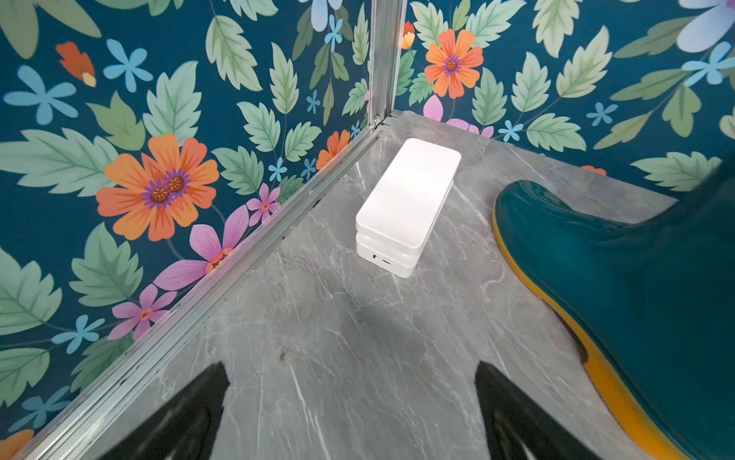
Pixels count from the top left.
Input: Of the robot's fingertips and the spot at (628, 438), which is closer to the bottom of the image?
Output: The spot at (628, 438).
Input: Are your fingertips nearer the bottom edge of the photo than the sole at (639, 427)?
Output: No.
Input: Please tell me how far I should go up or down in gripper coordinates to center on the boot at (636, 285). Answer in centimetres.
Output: Down 2.4 cm.
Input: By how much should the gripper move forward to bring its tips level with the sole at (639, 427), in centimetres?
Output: 3.9 cm.
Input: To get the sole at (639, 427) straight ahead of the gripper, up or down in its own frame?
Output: Down.
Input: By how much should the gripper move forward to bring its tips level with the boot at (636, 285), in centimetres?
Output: 8.1 cm.
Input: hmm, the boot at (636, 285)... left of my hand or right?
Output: Right.
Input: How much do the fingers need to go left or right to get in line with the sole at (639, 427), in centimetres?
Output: Right 19.8 cm.
